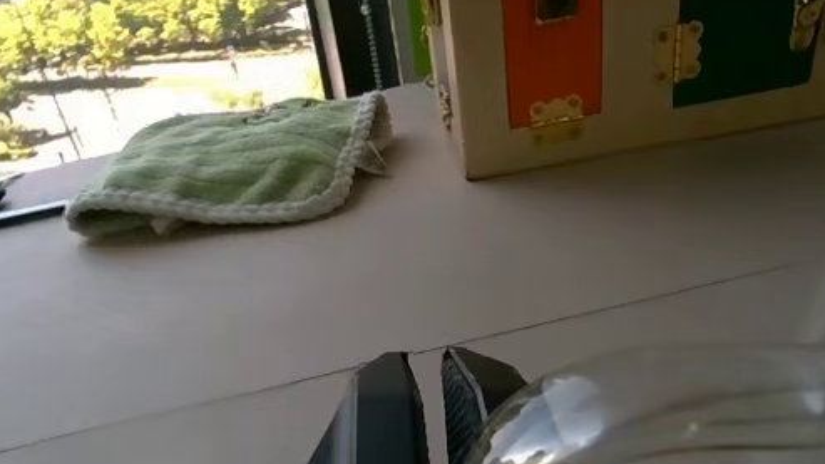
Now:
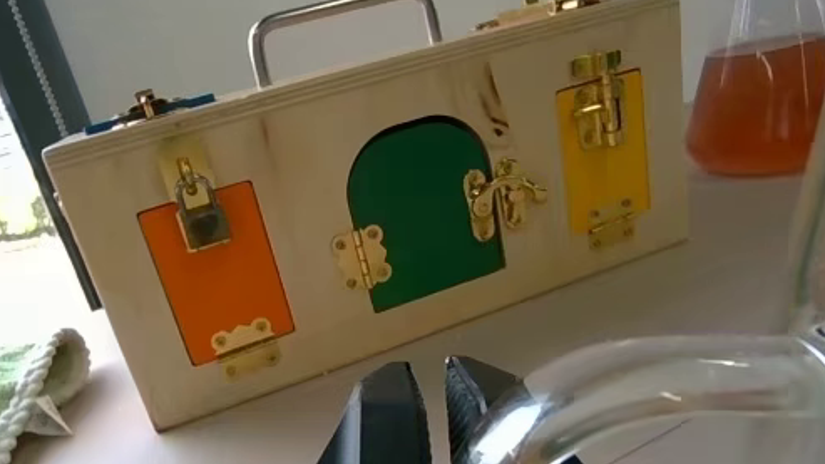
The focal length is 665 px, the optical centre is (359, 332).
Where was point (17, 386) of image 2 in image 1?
[351, 129]
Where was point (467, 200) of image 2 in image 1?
[795, 6]
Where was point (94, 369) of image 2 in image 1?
[395, 132]
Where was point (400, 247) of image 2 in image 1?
[715, 46]
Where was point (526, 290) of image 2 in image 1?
[821, 108]
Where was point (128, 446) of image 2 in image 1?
[440, 188]
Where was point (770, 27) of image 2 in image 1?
out of view
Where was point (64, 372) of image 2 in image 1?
[376, 129]
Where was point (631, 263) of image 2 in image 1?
out of view
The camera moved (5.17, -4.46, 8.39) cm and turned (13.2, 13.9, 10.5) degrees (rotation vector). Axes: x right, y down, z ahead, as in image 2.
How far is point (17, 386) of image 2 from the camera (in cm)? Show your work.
Same point in image 1: (351, 129)
Lens distortion: small
Corrected for the turn = (351, 129) rotated by (-13.2, -13.9, -10.5) degrees = (167, 303)
Shift in x = 167 - 17 = 150 px
Pixels from centre = 167 - 359 = -192 px
Depth = (focal length · move right - pixels from centre · move ahead) / shift = (665 · 5.17 - (-192) · 8.39) / 150 = (3438.05 - (-1610.88)) / 150 = 5048.93 / 150 = 33.7 cm
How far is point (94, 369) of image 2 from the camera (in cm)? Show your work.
Same point in image 1: (395, 132)
Lens distortion: small
Corrected for the turn = (395, 132) rotated by (-13.2, -13.9, -10.5) degrees = (211, 300)
Shift in x = 211 - 94 = 117 px
Pixels from centre = 211 - 359 = -148 px
Depth = (focal length · move right - pixels from centre · move ahead) / shift = (665 · 5.17 - (-148) · 8.39) / 117 = (3438.05 - (-1241.72)) / 117 = 4679.77 / 117 = 40.0 cm
